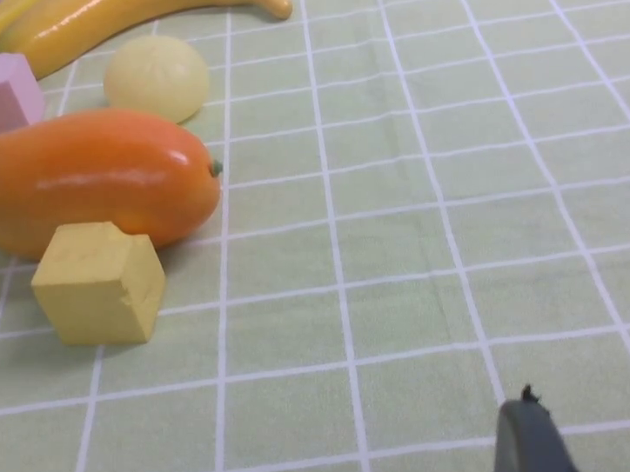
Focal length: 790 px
What is the distance between the camera and the surface at [366, 182] in metres? Just the number.
0.341
depth from camera for the surface at [220, 195]
I need it in metres. Just the number.
0.350
From where this photo was taken, how far away is the surface at [229, 451] in metres? Just the number.
0.247
which of the surface at [495, 161] and the surface at [407, 74] does the camera see from farther away
surface at [407, 74]
The surface at [495, 161] to the surface at [220, 195], how far in metres? Just the number.
0.120
What's the range from the camera to the surface at [430, 288] in metres? Just the number.
0.289
